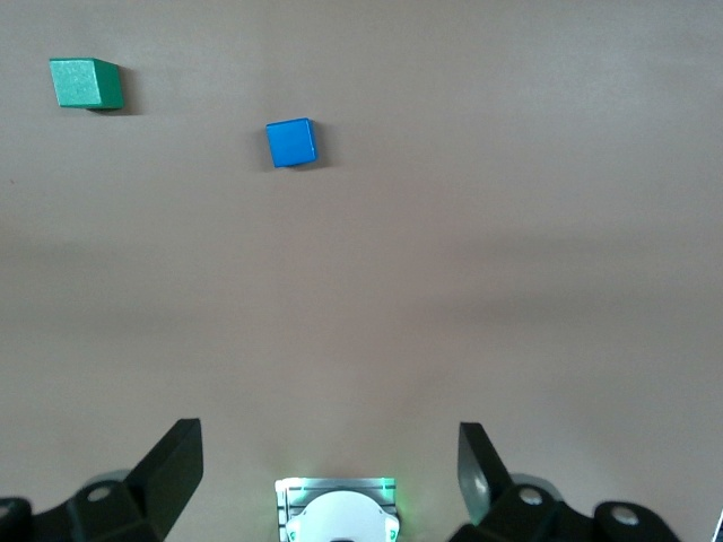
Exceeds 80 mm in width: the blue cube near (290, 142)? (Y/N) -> N
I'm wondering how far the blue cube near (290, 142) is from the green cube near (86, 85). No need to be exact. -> 232 mm
